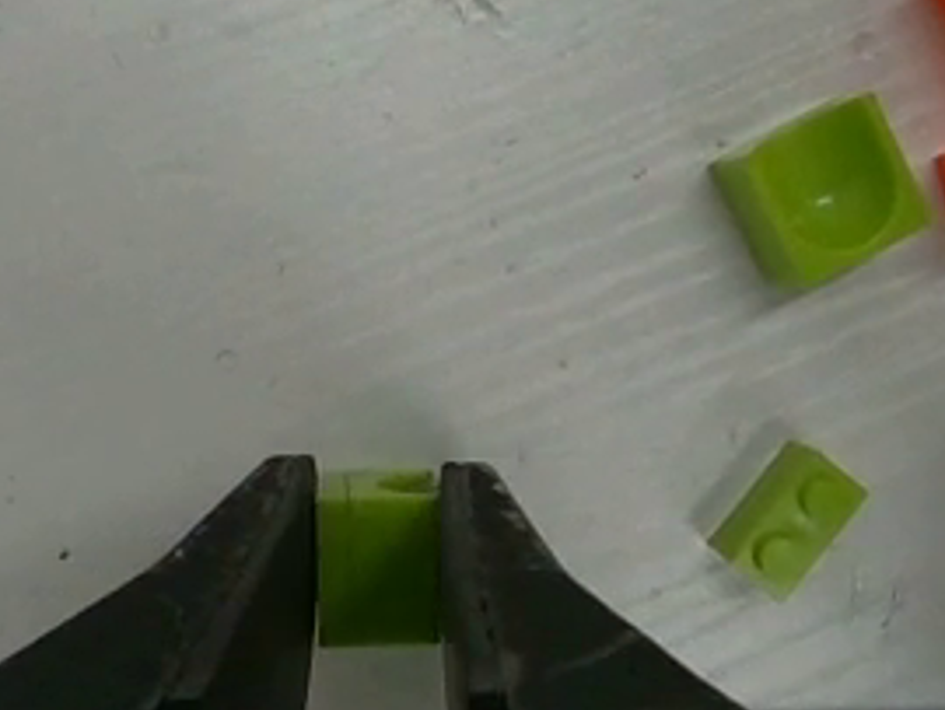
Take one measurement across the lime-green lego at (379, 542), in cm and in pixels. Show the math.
Real size: about 1.8 cm
Opposite edges: (379, 470), (379, 645)
Size in pixels = 645 - 470 = 175 px
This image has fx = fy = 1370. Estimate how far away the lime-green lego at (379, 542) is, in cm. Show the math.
Depth = focal length * real size / size in pixels = 1370 * 1.8 / 175 = 14.1 cm
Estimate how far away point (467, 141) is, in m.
0.153
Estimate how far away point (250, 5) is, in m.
0.150
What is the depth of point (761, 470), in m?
0.158
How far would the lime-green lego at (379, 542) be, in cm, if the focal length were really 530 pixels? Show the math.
Depth = focal length * real size / size in pixels = 530 * 1.8 / 175 = 5.5 cm
